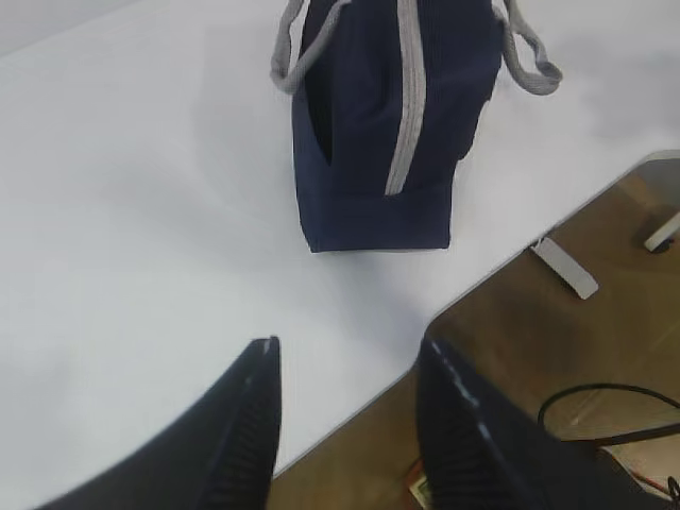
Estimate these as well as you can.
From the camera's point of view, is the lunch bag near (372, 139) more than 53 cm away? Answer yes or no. no
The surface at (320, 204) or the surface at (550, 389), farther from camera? the surface at (550, 389)
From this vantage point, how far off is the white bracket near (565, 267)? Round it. 133 cm
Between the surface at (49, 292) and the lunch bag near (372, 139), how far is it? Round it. 34 cm
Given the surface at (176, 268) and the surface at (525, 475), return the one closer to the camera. the surface at (525, 475)
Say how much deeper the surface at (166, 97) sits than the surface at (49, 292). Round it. 13 cm
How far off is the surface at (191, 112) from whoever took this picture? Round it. 61 cm
